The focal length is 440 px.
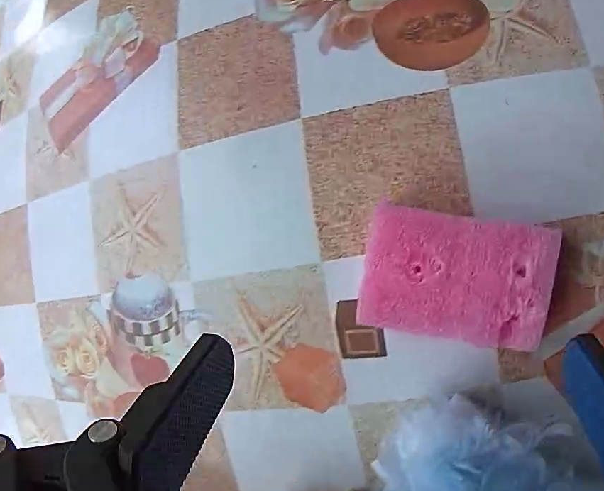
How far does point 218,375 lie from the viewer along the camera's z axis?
11.2 centimetres

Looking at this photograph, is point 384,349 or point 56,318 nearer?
point 384,349

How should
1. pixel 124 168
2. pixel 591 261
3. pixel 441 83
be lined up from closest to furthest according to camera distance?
pixel 591 261 < pixel 441 83 < pixel 124 168

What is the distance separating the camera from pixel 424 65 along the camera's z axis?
0.168 metres

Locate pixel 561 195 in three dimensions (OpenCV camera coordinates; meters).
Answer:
(0.102, -0.019, 0.150)

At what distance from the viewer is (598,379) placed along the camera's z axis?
0.253ft

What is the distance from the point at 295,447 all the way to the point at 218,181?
0.125 metres

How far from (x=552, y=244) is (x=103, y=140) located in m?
0.227

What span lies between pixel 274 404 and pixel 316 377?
25 millimetres

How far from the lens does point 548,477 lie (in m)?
0.123

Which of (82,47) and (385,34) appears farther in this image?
(82,47)

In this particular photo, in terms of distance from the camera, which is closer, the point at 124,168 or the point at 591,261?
the point at 591,261

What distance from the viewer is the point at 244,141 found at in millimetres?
194

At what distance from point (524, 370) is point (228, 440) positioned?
0.139 metres

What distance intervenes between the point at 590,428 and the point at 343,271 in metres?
0.115

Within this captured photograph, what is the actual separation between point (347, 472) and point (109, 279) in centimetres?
15.3

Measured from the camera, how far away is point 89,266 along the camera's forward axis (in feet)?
0.739

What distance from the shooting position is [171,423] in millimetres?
86

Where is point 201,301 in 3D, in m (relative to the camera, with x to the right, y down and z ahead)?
(-0.047, 0.026, 0.200)

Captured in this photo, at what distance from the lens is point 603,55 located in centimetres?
14.1

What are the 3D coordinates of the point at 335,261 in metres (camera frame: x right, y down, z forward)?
(0.014, 0.007, 0.180)

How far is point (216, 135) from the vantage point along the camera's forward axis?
19.9 centimetres

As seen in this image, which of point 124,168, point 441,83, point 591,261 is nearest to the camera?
point 591,261
